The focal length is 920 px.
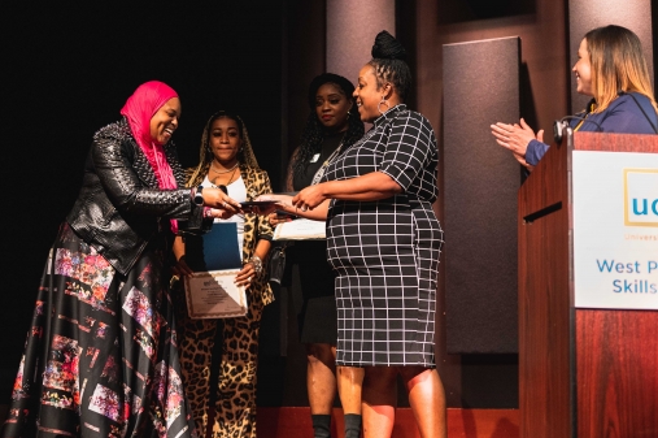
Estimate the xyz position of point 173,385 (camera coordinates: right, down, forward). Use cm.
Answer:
(-63, 67, 374)

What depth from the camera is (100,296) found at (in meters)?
3.60

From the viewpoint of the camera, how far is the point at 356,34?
4.87 meters

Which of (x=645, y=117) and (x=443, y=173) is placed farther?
(x=443, y=173)

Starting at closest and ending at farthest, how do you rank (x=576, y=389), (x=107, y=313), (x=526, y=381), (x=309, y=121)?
(x=576, y=389) < (x=526, y=381) < (x=107, y=313) < (x=309, y=121)

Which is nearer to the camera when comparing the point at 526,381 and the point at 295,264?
the point at 526,381

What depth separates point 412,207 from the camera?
131 inches

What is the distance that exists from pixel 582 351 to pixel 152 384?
1.96 metres

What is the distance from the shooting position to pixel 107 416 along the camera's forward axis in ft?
11.6

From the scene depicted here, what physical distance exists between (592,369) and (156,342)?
6.35ft

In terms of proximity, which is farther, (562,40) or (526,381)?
(562,40)

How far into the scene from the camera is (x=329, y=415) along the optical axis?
13.5 ft

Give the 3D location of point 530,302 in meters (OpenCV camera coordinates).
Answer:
(0.60, 0.25, 2.78)

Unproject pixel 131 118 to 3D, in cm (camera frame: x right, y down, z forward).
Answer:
(-82, -42, 381)

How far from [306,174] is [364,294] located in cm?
119

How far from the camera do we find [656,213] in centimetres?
233

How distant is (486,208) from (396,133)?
147 cm

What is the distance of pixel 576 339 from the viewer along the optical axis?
7.55 feet

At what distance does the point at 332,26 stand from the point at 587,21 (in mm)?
1308

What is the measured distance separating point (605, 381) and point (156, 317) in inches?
77.5

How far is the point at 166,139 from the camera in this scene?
3909mm

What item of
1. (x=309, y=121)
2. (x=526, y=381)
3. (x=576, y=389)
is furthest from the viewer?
(x=309, y=121)

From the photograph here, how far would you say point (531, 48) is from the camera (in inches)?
187
